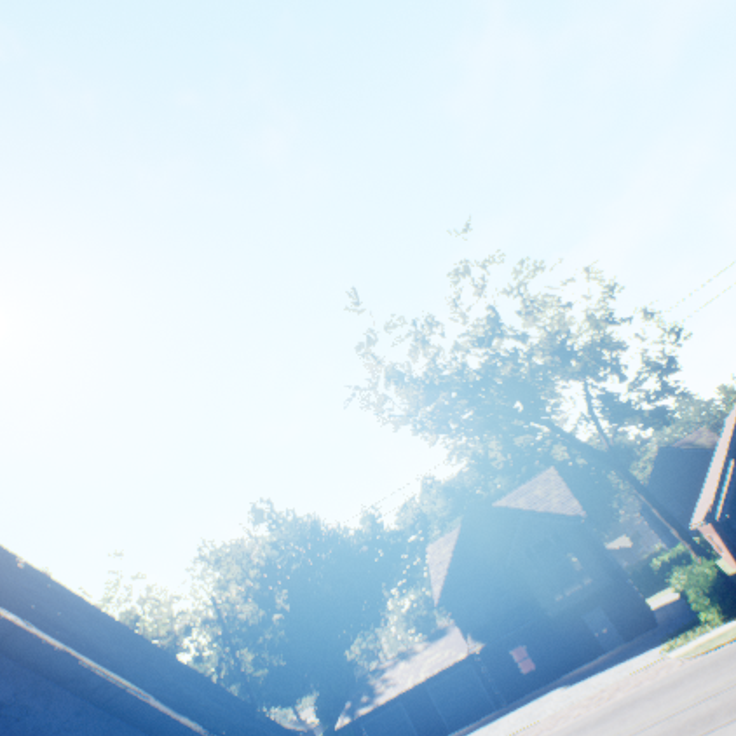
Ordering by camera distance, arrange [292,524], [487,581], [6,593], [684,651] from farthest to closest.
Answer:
[292,524], [487,581], [684,651], [6,593]

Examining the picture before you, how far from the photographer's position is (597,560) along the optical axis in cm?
3283

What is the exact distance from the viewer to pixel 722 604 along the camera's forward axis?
22354 millimetres

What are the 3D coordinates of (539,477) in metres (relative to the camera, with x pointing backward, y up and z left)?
(-40.43, -8.18, -12.20)

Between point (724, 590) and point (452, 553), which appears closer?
point (724, 590)

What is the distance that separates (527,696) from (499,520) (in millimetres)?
10273

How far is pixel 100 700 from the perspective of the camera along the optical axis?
1057 millimetres

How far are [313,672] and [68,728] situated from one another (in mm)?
67601

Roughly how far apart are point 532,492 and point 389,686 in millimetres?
16489

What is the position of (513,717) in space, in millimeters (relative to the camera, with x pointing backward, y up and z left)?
(-27393, -17972, -7345)

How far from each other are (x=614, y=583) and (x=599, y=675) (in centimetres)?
755

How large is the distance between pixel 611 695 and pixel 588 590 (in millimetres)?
11676

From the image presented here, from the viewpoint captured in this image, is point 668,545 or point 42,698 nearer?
point 42,698

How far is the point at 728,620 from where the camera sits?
22687mm

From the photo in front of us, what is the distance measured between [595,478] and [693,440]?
1119 centimetres

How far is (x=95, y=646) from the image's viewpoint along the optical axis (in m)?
1.06

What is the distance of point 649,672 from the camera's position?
21.0 meters

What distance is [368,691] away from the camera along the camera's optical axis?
123 feet

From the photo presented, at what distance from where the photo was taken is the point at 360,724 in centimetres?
3567

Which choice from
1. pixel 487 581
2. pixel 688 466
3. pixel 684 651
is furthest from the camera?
pixel 688 466

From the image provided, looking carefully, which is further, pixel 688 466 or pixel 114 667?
pixel 688 466

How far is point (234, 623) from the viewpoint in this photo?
124 ft

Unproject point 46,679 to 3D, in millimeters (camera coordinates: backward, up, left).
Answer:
(-1016, -624, 640)
